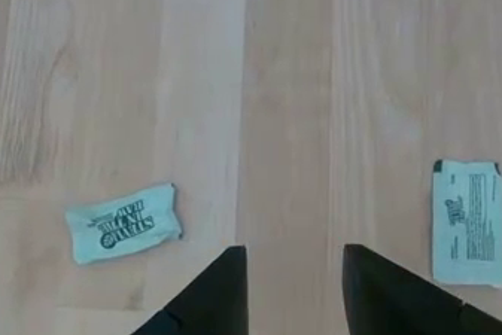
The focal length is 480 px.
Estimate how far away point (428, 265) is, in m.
0.231
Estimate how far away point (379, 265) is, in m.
0.093
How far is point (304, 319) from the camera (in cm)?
23.5
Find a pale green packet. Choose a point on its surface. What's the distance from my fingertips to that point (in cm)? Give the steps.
Where the fingertips would meet: at (290, 260), depth ≈ 11.0 cm
Pale green packet: at (121, 225), depth ≈ 24.7 cm
Ahead = object depth - fingertip depth = 24.7 - 11.0 = 13.7 cm
Right of the fingertips ≈ -7.4 cm
Down from the fingertips ≈ 0.6 cm
Total distance = sqrt(ahead^2 + right^2 + down^2) = sqrt(13.7^2 + (-7.4)^2 + 0.6^2) = 15.6 cm
